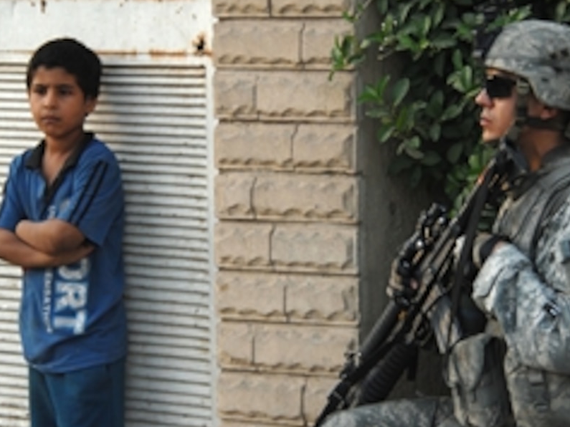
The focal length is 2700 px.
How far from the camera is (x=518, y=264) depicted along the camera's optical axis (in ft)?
23.2

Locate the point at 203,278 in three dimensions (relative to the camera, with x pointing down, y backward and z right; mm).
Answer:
(229, -9546, -286)

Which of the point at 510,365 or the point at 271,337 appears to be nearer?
the point at 510,365

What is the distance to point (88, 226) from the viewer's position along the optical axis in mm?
9310

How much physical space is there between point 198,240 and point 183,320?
0.99ft

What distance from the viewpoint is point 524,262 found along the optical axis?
279 inches

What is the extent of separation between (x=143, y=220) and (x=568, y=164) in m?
2.73

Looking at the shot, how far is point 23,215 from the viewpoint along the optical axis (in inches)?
379

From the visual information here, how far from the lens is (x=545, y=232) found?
283 inches

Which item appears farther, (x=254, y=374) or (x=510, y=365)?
(x=254, y=374)

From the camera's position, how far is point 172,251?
379 inches

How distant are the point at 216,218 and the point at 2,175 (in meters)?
1.15

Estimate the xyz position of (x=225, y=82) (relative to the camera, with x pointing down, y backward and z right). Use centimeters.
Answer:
(-44, -899, -20)

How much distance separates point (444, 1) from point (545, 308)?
1908mm

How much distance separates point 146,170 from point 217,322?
2.17 ft

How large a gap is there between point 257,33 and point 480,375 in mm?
2045

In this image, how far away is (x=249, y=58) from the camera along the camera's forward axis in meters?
8.91

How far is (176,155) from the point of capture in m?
9.56

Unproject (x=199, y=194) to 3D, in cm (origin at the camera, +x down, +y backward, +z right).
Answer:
(-7, -952, -30)

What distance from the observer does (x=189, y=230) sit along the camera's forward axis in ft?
31.4

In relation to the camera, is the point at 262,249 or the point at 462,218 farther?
the point at 262,249
